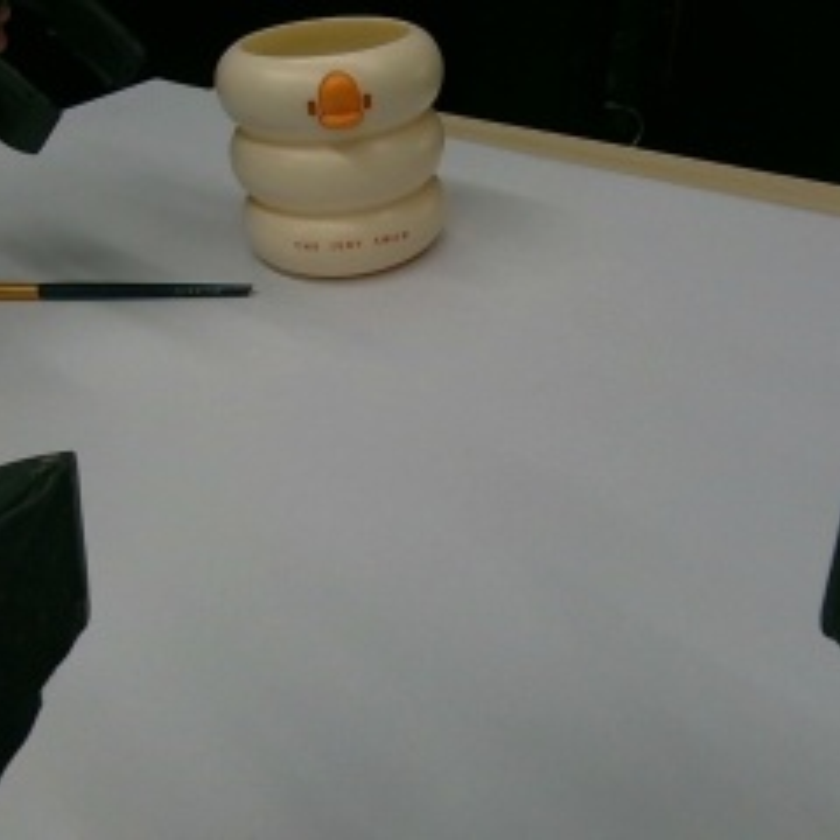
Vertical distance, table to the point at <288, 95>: 8.8 cm
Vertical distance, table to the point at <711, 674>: 0.0 cm
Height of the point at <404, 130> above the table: 6.4 cm
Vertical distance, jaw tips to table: 9.9 cm
